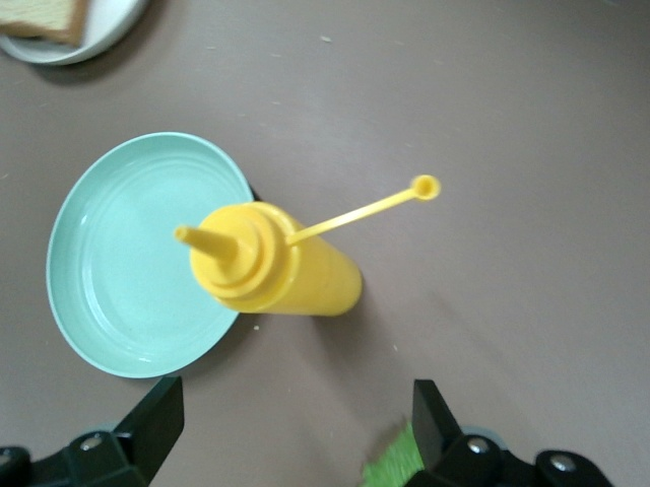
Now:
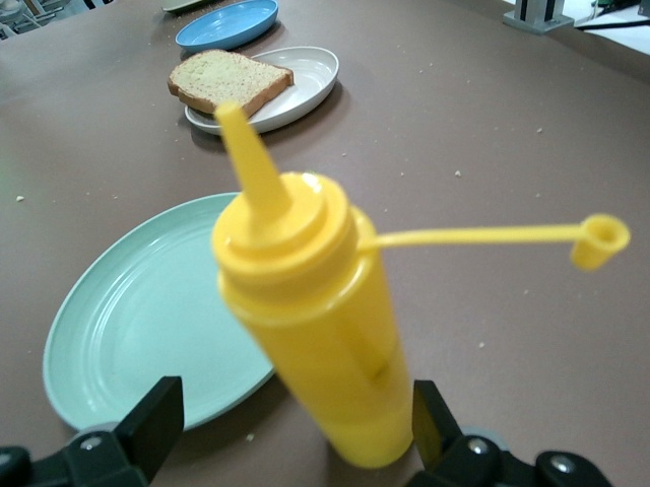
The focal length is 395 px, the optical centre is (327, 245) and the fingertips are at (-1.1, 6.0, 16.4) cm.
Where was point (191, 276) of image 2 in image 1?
[136, 232]
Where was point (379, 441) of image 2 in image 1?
[342, 301]
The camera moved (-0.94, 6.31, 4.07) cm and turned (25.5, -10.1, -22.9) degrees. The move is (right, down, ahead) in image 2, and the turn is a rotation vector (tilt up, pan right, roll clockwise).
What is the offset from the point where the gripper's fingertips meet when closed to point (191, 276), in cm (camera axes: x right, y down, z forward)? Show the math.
Match in image 1: (136, 232)
Lens distortion: small
Corrected for the turn = (136, 232) rotated by (-25.5, 10.1, 22.9) degrees = (193, 346)
Parallax in y = 346 - 276 = 70 px
Pixels from centre = 346 - 245 = 101 px
Depth = (focal length · move down - pixels from centre · move ahead) / parallax = (395 · 6.31 - 101 · 4.07) / 70 = (2492.45 - 411.07) / 70 = 2081.38 / 70 = 29.7 cm
Right of the camera = (x - centre x) · depth / focal length = (191 - 327) · 29.7 / 395 = -10.2 cm
Down from the camera = (y - centre y) · depth / focal length = (276 - 245) · 29.7 / 395 = 2.3 cm
From the fingertips = (right, down, depth) - fingertips = (-10.2, 2.3, 29.7) - (-1.1, 6.0, 16.4) = (-9.1, -3.7, 13.3) cm
Is that point where the fingertips would close? no
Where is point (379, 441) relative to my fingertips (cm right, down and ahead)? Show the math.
Match in image 1: (342, 301)
Lens distortion: small
Corrected for the turn = (342, 301) rotated by (-25.5, 10.1, 22.9) degrees = (353, 523)
Parallax in y = 523 - 441 = 82 px
Pixels from centre = 523 - 245 = 278 px
Depth = (focal length · move down - pixels from centre · move ahead) / parallax = (395 · 6.31 - 278 · 4.07) / 82 = (2492.45 - 1131.46) / 82 = 1360.99 / 82 = 16.6 cm
Right of the camera ≈ 2.2 cm
Down from the camera ≈ 8.4 cm
From the fingertips = (right, down, depth) - fingertips = (2.2, 8.4, 16.6) - (-1.1, 6.0, 16.4) = (3.3, 2.4, 0.2) cm
Is that point where the fingertips would close? no
